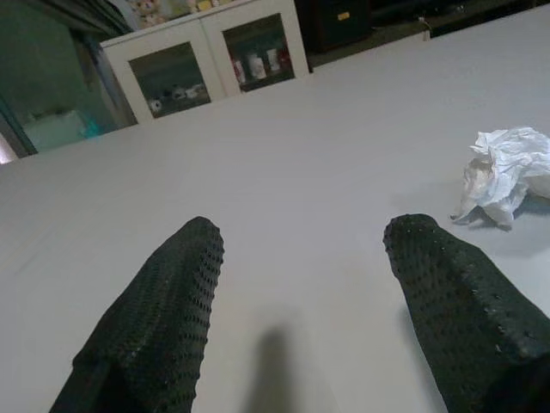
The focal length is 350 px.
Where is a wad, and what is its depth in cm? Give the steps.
Position in the image: (504, 172)
Opposite edges: (497, 223), (514, 129)
Size in pixels = √((514 - 497)² + (223 - 129)²) = 96 px
Physical size ≈ 4.7 cm
Distance = focal length × physical size / size in pixels = 350 × 4.7 / 96 = 17.1 cm
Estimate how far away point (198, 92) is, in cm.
115.7
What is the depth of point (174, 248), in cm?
8.1
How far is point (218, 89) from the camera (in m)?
1.146
